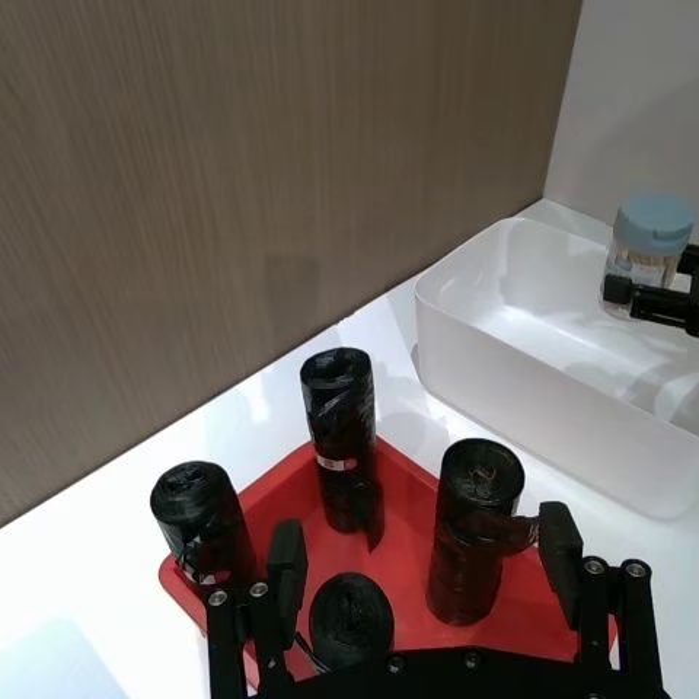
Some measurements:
Prompt: Quick check: width of the pale blue lid?
(1) 85 mm
(2) 28 mm
(3) 49 mm
Response: 3

Prompt: What depth would a depth sensor at the camera report for the pale blue lid?
(1) 67 mm
(2) 213 mm
(3) 379 mm
(4) 119 mm
Response: 3

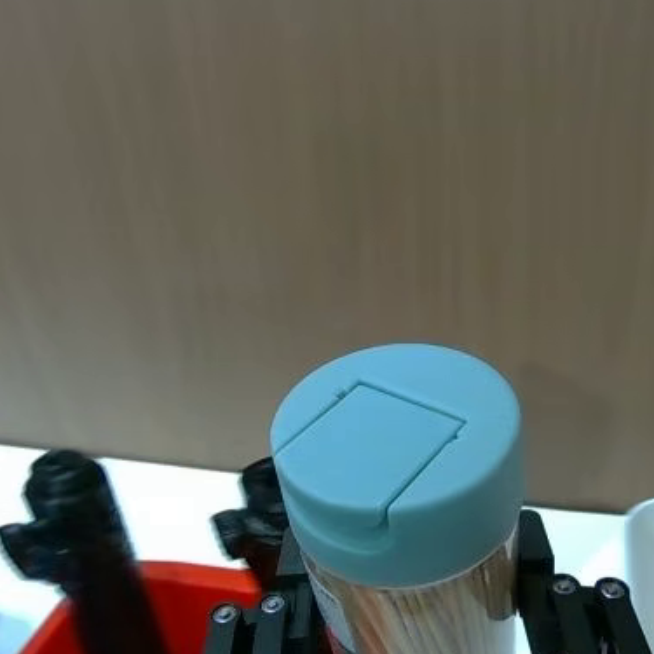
Prompt: What depth would a depth sensor at the camera report for the pale blue lid?
(1) 210 mm
(2) 119 mm
Response: 2

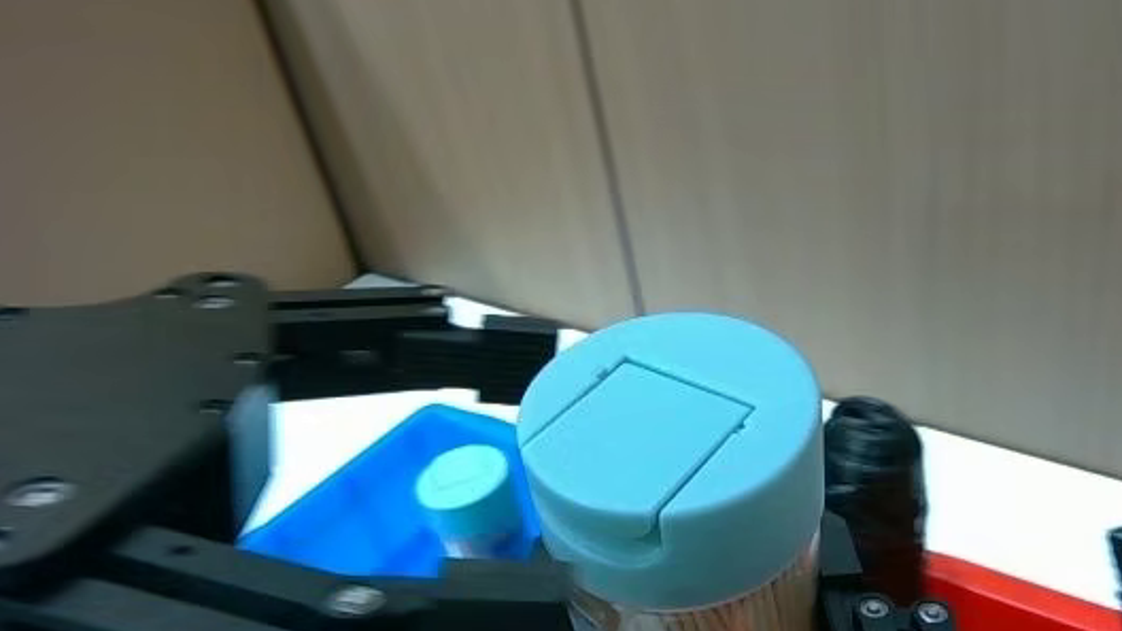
Prompt: What depth would a depth sensor at the camera report for the pale blue lid @ (x=668, y=434)?
(1) 238 mm
(2) 55 mm
(3) 115 mm
Response: 3

